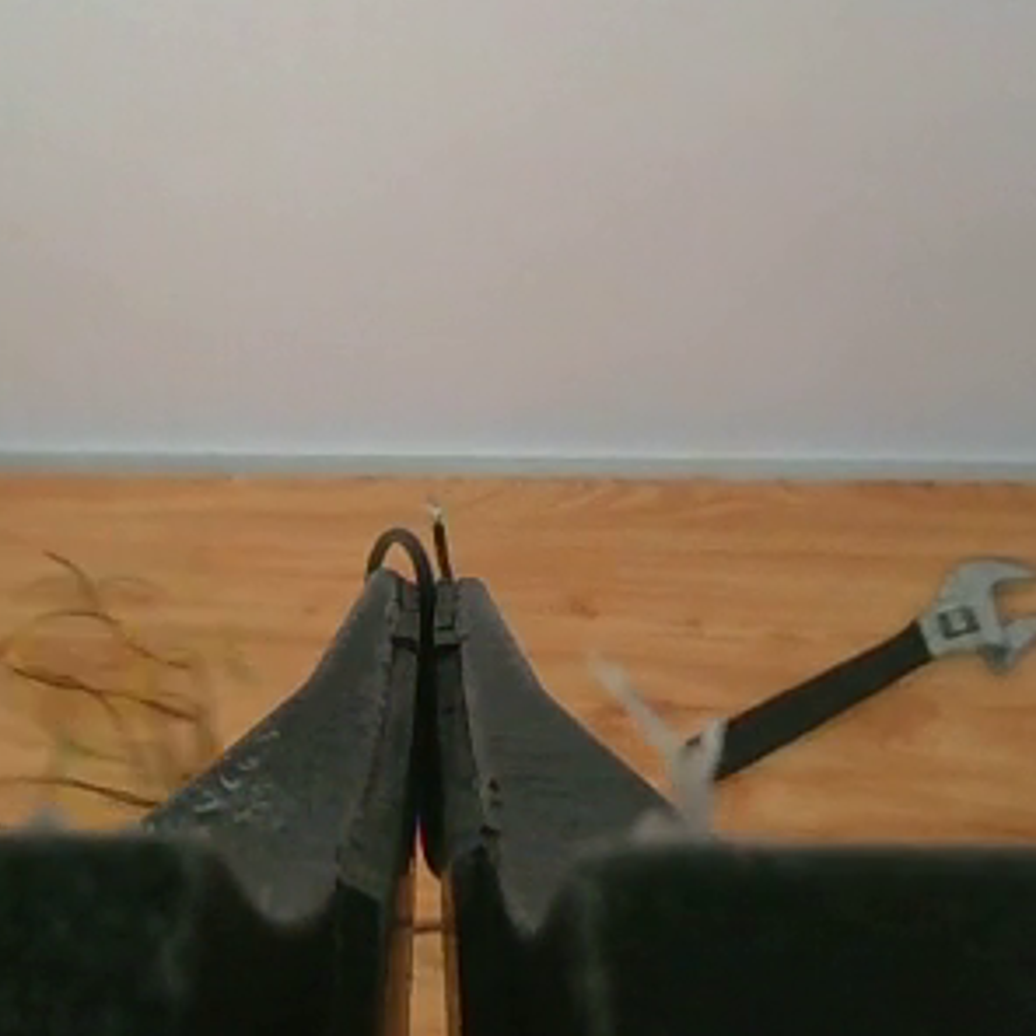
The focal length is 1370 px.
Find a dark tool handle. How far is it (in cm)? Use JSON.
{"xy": [824, 698], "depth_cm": 62.6}
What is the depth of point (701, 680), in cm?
65.6
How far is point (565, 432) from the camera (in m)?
0.77
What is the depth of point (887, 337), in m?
0.67
